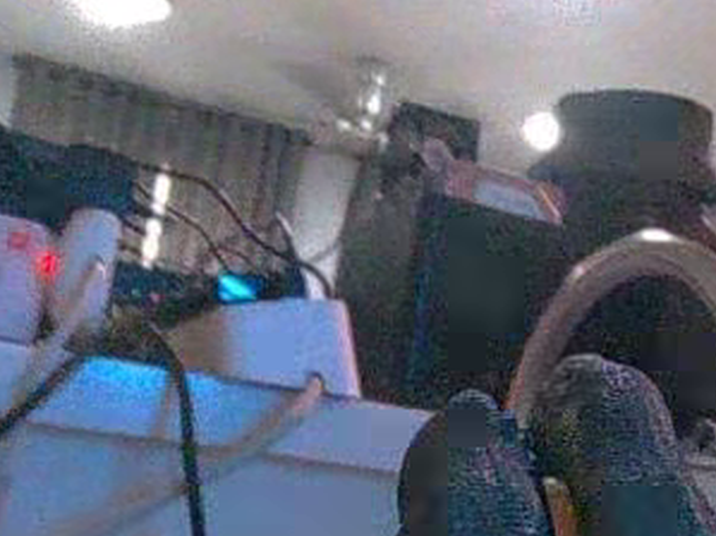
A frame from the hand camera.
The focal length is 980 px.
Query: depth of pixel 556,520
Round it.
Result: 8 centimetres.
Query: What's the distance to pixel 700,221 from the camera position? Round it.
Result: 74 centimetres.
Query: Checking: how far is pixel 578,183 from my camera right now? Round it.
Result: 74 centimetres.
